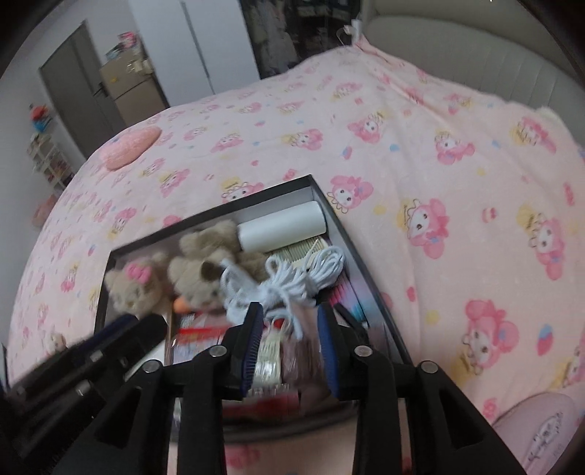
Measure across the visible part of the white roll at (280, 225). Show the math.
True size ≈ 4.0 cm
Opposite edges: (276, 212), (287, 245)
Size in the image = √((287 − 276)² + (245 − 212)²) = 35 px
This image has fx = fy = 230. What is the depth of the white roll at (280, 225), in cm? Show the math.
Depth = focal length × true size / size in the image = 230 × 4.0 / 35 = 26.3 cm
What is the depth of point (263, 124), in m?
0.53
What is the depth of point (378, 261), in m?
0.26
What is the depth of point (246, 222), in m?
0.26
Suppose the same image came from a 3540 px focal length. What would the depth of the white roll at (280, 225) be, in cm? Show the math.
Depth = focal length × true size / size in the image = 3540 × 4.0 / 35 = 404.6 cm
